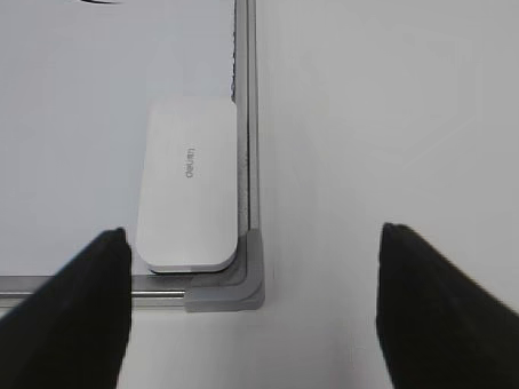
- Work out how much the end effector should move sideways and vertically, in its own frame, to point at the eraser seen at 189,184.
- 3.8 centimetres left, 9.7 centimetres down
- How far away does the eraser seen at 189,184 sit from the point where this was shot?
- 36.1 centimetres
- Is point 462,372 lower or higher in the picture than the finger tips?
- lower
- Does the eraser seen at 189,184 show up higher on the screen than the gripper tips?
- yes
